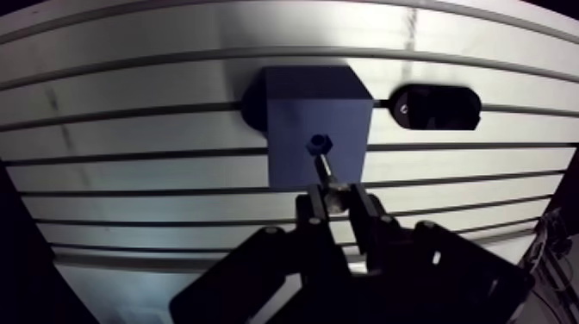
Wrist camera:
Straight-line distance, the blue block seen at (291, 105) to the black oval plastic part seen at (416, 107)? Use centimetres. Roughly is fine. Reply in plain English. Around 14 cm.
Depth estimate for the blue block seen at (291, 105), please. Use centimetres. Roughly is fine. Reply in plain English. The depth is 22 cm.
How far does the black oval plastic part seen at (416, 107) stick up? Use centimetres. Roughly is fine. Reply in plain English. I'd say 4 cm.
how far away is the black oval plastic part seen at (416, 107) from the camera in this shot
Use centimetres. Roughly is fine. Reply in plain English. I'd estimate 28 cm.
